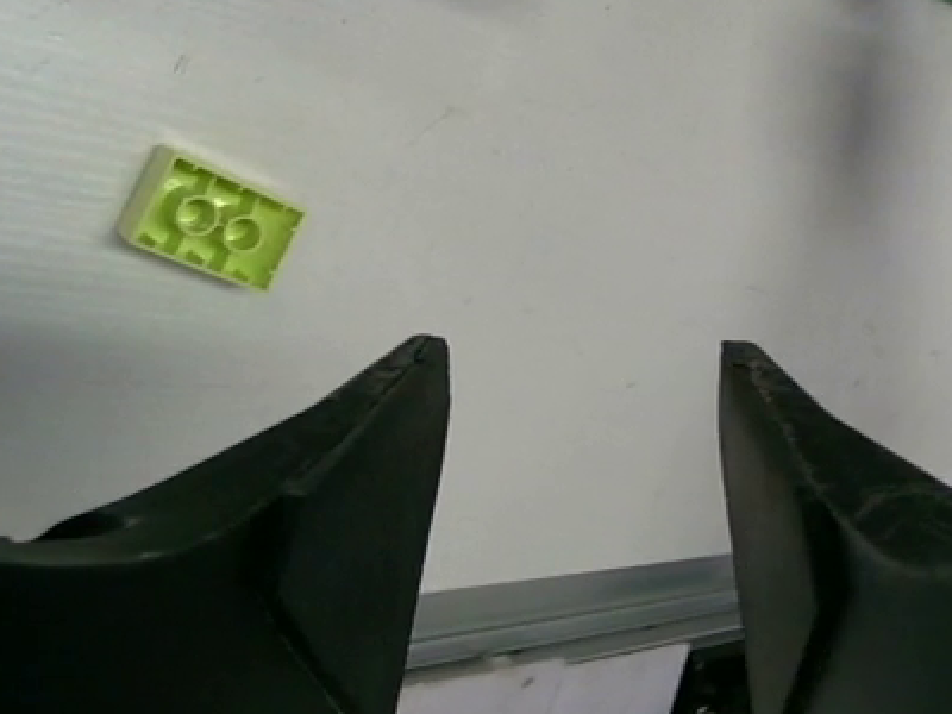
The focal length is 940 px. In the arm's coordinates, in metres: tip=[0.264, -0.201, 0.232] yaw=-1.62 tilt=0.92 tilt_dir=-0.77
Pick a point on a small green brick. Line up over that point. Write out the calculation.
Small green brick: pixel (189, 215)
Spot straight below the gripper: (191, 194)
Offset right in the picture ≈ -0.001 m
Offset up in the picture ≈ -0.008 m
Picture right, in the arm's axes = (cos(yaw), sin(yaw)) = (cos(-1.62), sin(-1.62)) = (-0.049, -0.999)
Picture up, in the arm's axes = (-sin(yaw), cos(yaw)) = (0.999, -0.049)
Move = offset right × picture right + offset up × picture up = -0.001 × (-0.049, -0.999) + (-0.008) × (0.999, -0.049) = (-0.008, 0.001) m
Target = tip + move = (0.264, -0.201) + (-0.008, 0.001) = (0.256, -0.200) m
Distance to move = √((-0.008)² + 0.001²) = 0.008 m
Lined up to begin with (within 0.02 m)? 0.008 < 0.02, so yes
